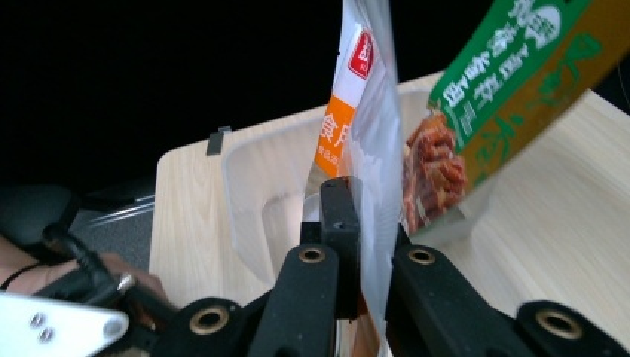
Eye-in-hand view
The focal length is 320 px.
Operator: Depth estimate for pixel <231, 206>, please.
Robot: 28.3 centimetres
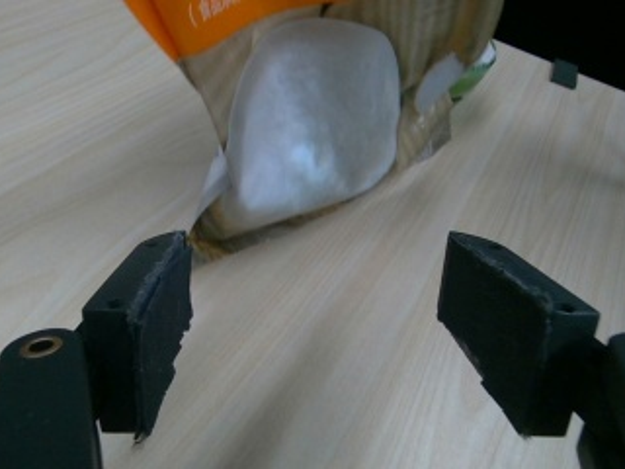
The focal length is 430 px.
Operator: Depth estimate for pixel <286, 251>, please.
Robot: 20.2 centimetres
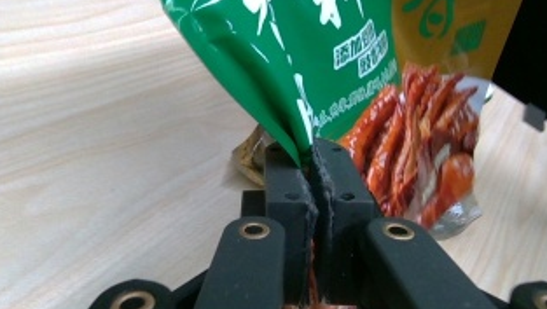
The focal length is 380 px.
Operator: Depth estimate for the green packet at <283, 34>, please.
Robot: 8.7 centimetres
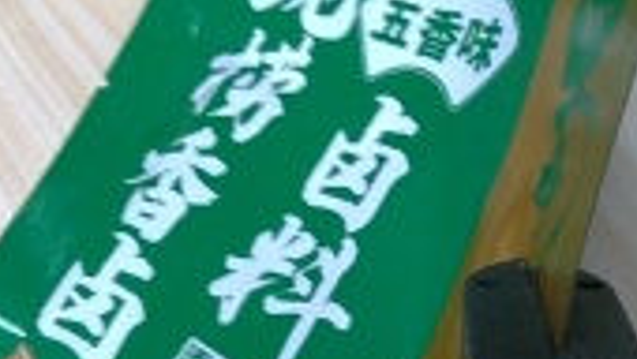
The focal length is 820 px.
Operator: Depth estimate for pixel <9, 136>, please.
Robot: 20.4 centimetres
